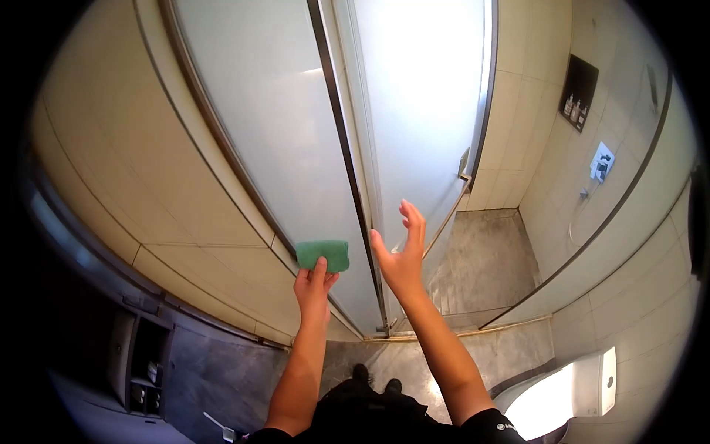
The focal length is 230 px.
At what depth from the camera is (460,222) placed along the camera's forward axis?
1.881 meters

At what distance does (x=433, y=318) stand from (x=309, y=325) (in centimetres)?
21.5

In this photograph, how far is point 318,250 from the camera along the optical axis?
1.358 ft

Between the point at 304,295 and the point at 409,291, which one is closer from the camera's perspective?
the point at 409,291

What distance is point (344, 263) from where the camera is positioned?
1.372 feet

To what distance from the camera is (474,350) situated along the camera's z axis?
4.010 feet

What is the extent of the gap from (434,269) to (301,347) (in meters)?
1.392

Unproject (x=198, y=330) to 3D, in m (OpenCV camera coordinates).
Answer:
(-1.264, 0.838, 1.303)

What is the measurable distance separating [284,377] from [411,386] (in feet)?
4.041

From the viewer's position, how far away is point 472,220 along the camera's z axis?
1.855m

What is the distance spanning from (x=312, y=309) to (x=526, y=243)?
1885 mm

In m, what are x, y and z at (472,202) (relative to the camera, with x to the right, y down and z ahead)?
(0.983, -0.183, 1.794)

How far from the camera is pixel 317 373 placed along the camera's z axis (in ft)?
1.132

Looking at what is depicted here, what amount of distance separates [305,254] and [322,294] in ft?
0.260

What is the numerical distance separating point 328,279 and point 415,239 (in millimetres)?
201

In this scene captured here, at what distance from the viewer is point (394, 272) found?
0.351 m

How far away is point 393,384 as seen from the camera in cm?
115.8

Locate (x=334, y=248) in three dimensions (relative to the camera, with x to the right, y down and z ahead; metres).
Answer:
(-0.044, 0.044, 0.411)

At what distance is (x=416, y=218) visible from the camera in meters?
0.346
